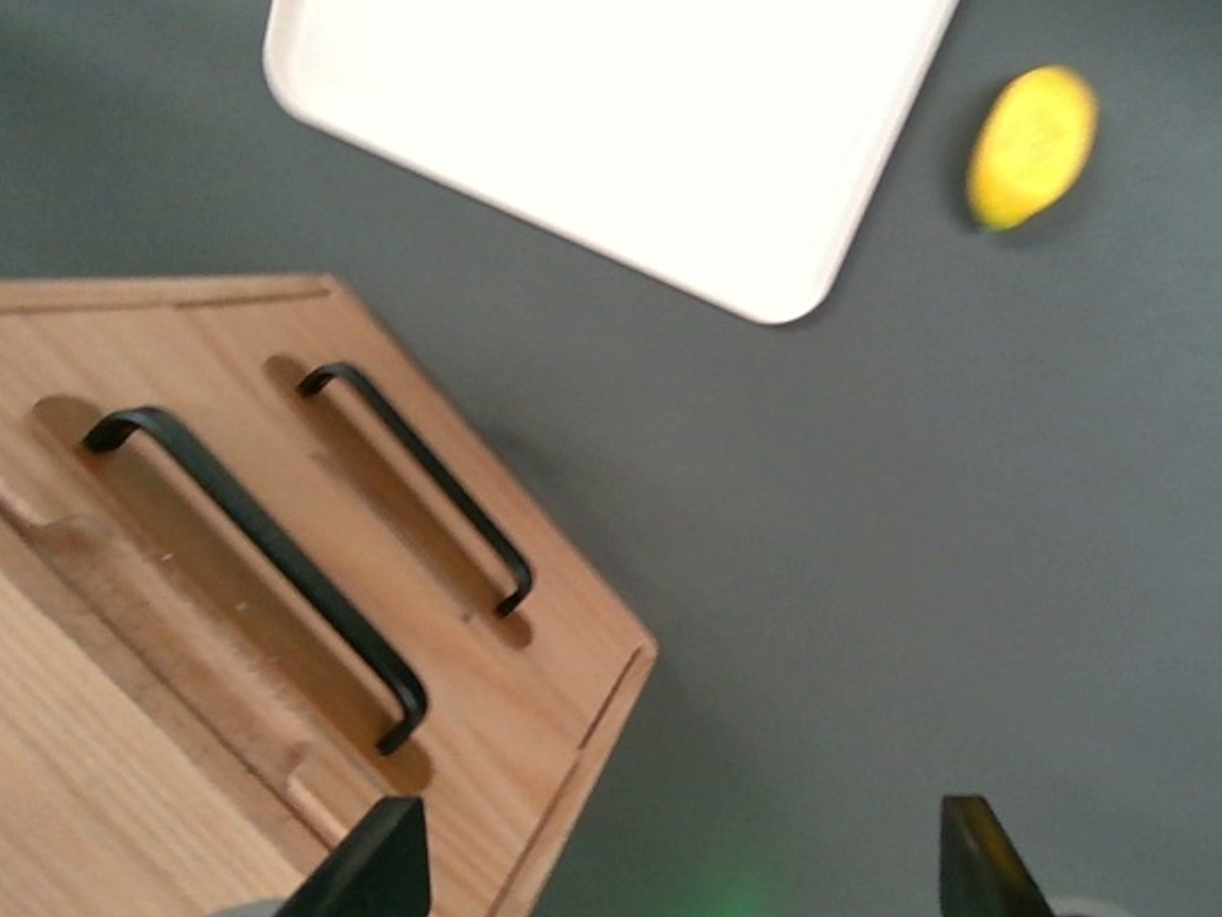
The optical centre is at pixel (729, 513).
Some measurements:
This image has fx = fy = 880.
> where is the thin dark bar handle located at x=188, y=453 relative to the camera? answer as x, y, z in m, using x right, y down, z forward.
(-0.204, -0.022, 0.325)
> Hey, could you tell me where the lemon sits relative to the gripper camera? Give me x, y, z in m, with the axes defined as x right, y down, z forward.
(0.165, -0.203, 0.462)
